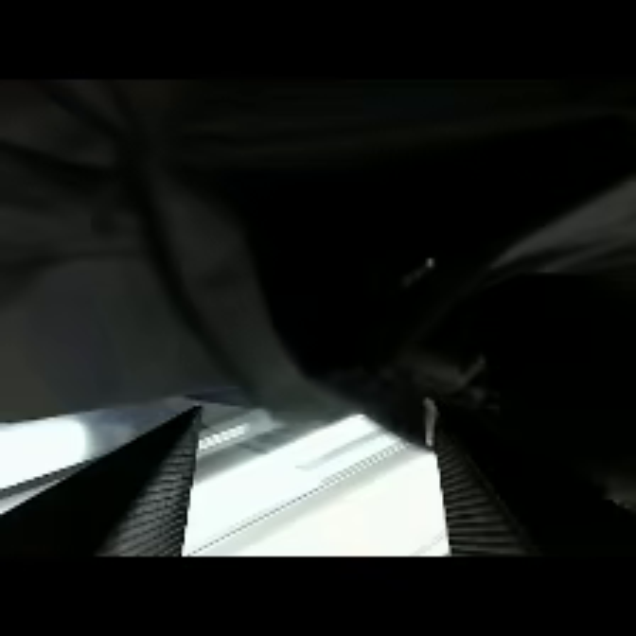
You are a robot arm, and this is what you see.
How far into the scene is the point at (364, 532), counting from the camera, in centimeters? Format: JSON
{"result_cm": 37}
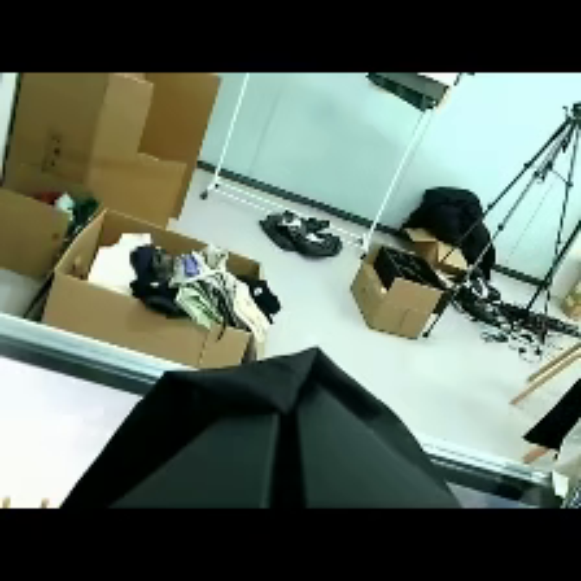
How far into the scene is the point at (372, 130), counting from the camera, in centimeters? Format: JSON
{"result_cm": 255}
